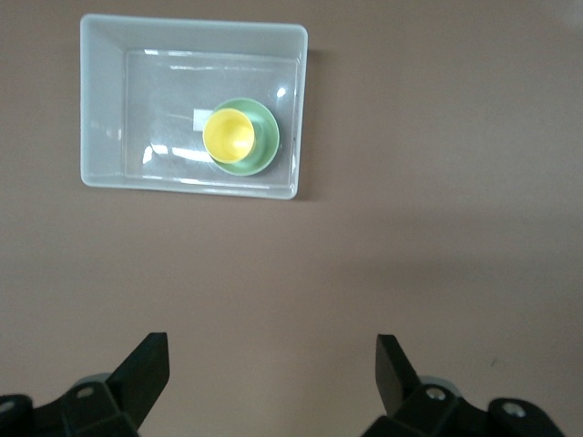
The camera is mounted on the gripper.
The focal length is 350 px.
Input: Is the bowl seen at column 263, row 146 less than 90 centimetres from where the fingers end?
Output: yep
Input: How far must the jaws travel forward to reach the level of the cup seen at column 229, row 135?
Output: 36.7 centimetres ahead.
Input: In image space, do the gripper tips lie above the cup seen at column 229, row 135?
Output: Nope.
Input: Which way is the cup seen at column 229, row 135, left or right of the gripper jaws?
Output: Should be left.
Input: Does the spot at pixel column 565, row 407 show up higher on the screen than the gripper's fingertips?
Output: Nope.
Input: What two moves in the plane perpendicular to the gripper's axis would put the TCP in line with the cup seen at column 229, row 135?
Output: Move the gripper 8.6 centimetres to the left and 15.8 centimetres up.
